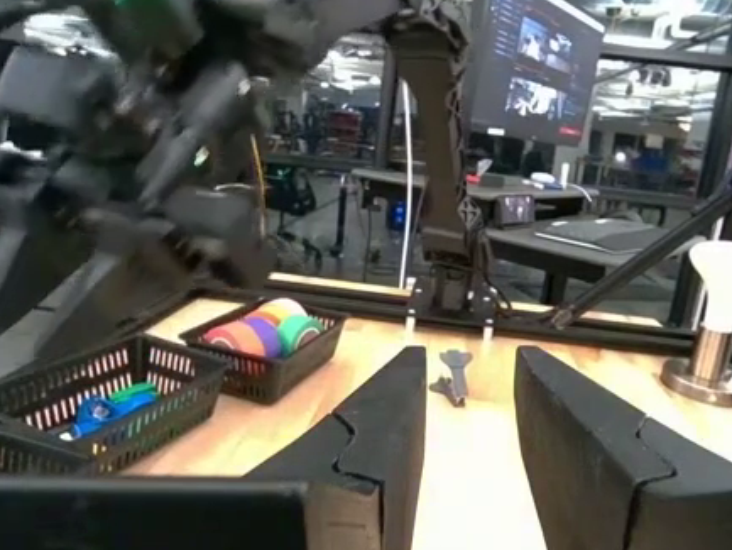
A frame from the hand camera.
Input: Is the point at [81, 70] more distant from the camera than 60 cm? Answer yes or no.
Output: no
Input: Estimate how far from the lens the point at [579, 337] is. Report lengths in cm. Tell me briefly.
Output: In this image, the depth of the point at [579, 337] is roughly 72.9 cm.
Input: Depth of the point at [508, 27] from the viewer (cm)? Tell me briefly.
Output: Relative to the camera, the point at [508, 27] sits at a depth of 125.3 cm.
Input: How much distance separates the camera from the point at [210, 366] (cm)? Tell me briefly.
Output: In this image, the depth of the point at [210, 366] is roughly 49.2 cm.
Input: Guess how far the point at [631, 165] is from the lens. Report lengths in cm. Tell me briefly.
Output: The distance between the lens and the point at [631, 165] is 331.8 cm.
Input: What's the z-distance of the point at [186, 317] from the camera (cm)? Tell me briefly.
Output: Along the camera's viewing axis, the point at [186, 317] is 72.7 cm out.
